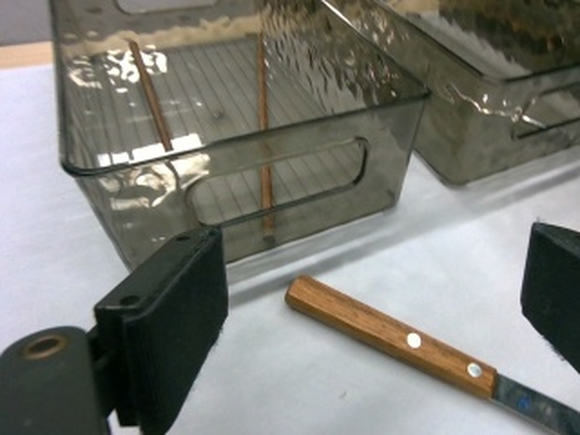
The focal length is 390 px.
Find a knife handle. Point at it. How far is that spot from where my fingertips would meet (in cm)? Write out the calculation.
Where the fingertips would meet: pixel (377, 243), depth ≈ 11.4 cm
Knife handle: pixel (386, 334), depth ≈ 17.3 cm
Forward = object depth − fingertip depth = 17.3 − 11.4 = 5.9 cm
Right of the fingertips ≈ 0.9 cm
Down from the fingertips ≈ 4.4 cm
Total distance = √(forward² + right² + down²) = √(5.9² + 0.9² + 4.4²) = 7.4 cm
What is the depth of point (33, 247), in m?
0.201
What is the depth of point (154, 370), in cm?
6.5
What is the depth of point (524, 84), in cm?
20.7
